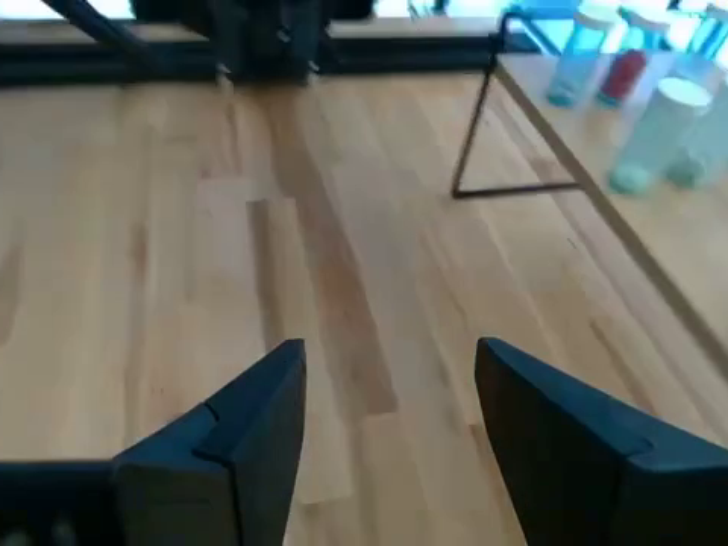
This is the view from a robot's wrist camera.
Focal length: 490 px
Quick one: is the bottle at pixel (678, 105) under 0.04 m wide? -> Yes.
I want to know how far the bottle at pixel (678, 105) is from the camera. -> 0.251 m.
